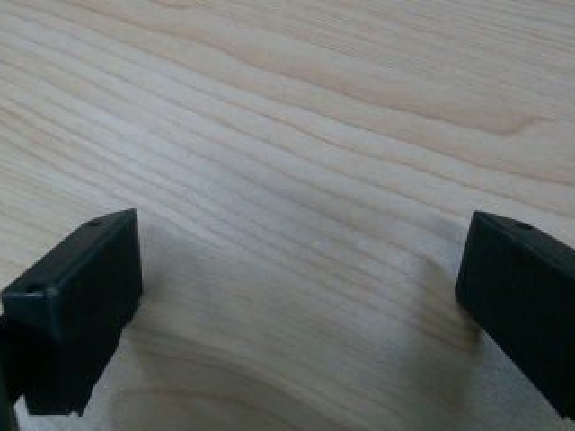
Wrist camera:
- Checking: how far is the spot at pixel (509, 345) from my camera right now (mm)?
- 79 mm.
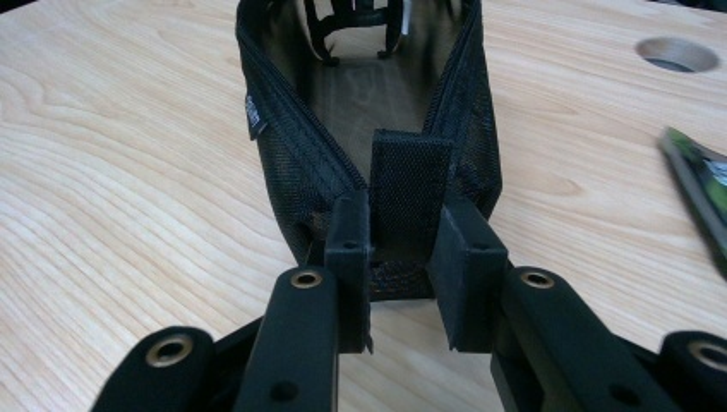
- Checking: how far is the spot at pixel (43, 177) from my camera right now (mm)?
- 210 mm.
